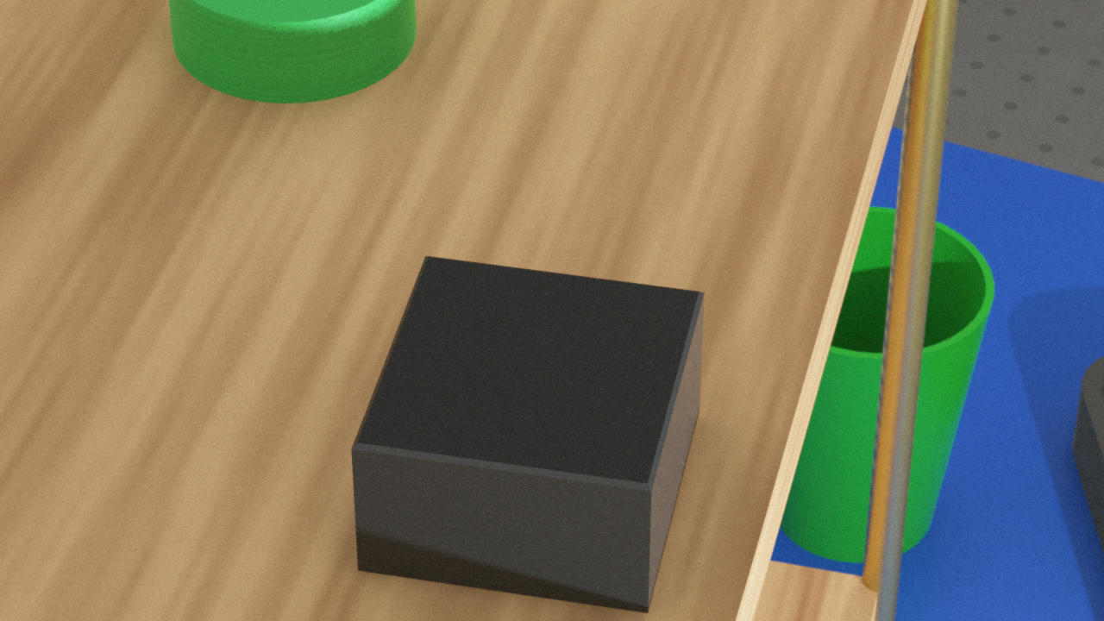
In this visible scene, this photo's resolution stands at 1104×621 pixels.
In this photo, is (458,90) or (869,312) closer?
(458,90)

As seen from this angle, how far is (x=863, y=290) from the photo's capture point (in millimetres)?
1128

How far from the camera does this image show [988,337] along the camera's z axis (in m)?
1.226

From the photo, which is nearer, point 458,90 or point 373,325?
point 373,325

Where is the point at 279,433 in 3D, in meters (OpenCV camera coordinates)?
(-0.046, 0.021, 0.519)

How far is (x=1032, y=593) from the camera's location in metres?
1.113

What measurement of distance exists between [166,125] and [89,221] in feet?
0.106

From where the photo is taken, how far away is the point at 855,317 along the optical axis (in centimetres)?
113.4

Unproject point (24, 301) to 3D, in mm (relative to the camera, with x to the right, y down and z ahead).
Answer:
(-95, -2, 546)

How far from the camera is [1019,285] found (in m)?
1.252

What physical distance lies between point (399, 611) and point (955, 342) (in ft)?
1.938

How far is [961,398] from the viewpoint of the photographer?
108.7 cm

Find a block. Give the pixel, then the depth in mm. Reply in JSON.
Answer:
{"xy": [530, 433], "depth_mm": 477}

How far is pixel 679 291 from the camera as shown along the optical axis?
0.504 metres

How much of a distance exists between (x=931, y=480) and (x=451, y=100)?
548 millimetres

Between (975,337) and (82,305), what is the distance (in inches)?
22.35

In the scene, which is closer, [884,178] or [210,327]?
[210,327]

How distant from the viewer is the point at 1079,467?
1.162m
